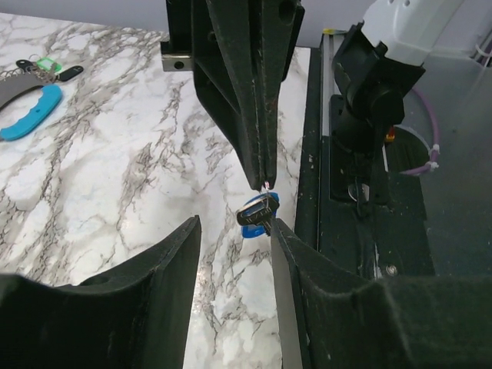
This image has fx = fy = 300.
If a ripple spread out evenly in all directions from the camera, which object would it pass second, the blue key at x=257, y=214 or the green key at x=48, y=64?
the green key
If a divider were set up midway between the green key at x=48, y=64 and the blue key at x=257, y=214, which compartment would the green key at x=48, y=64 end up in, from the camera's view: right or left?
left
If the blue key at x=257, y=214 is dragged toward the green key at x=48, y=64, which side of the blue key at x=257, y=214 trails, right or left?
right
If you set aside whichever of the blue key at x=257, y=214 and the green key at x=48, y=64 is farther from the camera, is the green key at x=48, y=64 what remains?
no
